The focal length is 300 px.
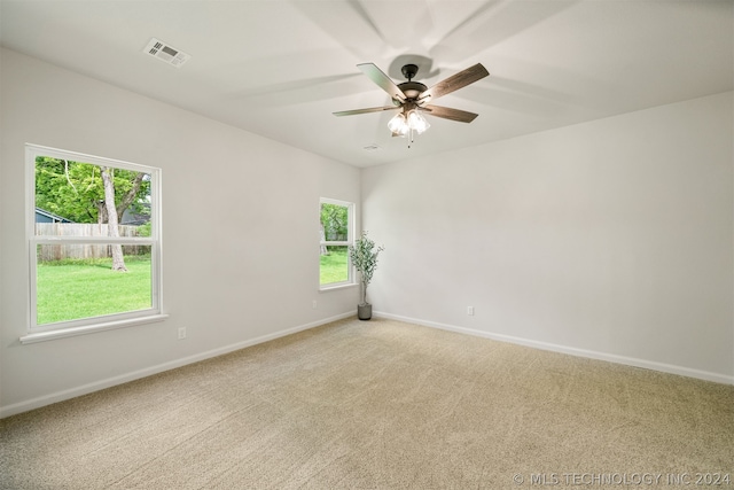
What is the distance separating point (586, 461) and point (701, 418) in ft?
4.13

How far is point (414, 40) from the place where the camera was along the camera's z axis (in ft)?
6.79

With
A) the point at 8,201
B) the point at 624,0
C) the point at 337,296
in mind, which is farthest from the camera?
the point at 337,296

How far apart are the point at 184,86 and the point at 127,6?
94 cm

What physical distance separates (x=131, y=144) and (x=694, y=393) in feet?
18.3

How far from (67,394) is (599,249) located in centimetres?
535

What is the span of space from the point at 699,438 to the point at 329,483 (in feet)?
8.07

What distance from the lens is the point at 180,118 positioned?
10.4ft

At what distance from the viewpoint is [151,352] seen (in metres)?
2.96

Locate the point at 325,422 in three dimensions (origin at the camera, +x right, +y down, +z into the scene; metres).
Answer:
(-0.31, 1.30, 2.20)

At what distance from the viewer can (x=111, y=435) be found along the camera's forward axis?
6.68 feet

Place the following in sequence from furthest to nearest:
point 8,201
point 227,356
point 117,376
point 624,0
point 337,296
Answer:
point 337,296, point 227,356, point 117,376, point 8,201, point 624,0

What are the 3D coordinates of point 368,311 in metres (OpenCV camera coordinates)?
(0.03, 1.14, 5.14)

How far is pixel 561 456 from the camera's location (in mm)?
1857

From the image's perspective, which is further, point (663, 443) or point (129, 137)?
point (129, 137)

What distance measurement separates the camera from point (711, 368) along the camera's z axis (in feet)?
9.40

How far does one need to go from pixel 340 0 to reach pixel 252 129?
233cm

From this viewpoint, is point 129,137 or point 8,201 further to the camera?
point 129,137

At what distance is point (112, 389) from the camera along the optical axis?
104 inches

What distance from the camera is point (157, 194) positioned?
121 inches

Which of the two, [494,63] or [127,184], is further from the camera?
[127,184]

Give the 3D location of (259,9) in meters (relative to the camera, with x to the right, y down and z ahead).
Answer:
(-0.65, -1.42, 1.81)

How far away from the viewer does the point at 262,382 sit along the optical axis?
9.25 ft
